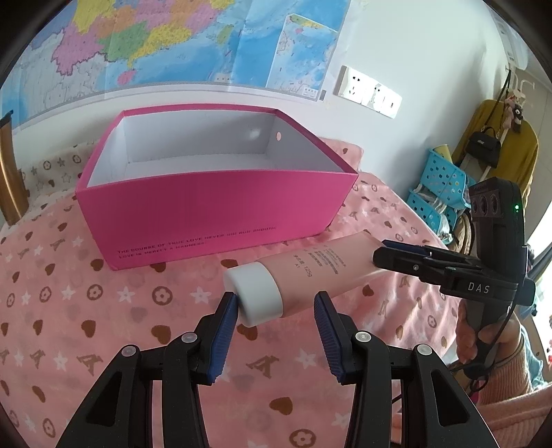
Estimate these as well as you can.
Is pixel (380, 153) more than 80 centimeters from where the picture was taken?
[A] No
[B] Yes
A
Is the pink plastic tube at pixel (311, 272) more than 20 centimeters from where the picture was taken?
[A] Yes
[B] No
B
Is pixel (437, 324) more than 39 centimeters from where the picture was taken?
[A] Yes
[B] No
B
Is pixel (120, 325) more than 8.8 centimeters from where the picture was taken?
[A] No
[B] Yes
B
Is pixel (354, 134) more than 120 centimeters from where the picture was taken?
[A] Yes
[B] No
B
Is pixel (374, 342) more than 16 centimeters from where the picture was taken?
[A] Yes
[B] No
B
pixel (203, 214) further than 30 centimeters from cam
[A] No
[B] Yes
A
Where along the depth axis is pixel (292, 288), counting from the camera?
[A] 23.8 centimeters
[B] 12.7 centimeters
B
